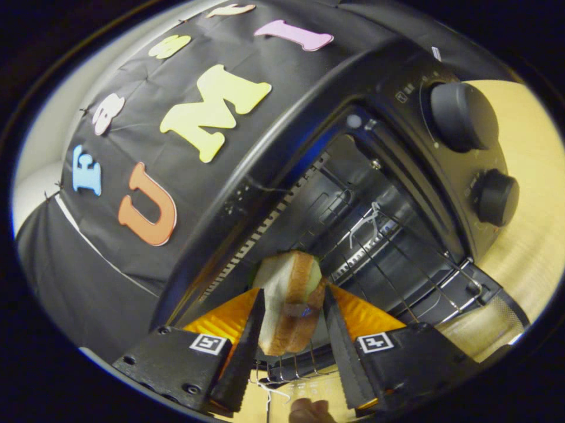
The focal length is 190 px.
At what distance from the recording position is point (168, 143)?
0.55m

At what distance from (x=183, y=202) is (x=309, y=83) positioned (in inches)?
23.54

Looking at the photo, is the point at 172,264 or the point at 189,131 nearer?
the point at 189,131

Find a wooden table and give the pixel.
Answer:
[537, 194]

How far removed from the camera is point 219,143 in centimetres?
54.0

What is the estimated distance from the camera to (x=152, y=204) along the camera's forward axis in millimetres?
606

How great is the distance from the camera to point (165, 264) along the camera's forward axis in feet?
2.18

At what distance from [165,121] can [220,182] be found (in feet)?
1.20

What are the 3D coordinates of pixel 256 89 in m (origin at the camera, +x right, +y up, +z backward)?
(-0.087, 0.437, -0.479)

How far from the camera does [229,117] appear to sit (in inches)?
20.28

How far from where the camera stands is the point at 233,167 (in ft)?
1.83

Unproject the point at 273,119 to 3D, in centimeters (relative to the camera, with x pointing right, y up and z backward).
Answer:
(-3.1, 30.9, -50.4)

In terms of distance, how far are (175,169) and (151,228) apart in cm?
28.4

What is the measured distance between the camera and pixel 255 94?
485 millimetres

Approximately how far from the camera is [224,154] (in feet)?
1.80

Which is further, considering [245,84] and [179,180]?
[179,180]

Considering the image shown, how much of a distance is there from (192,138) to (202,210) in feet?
0.91
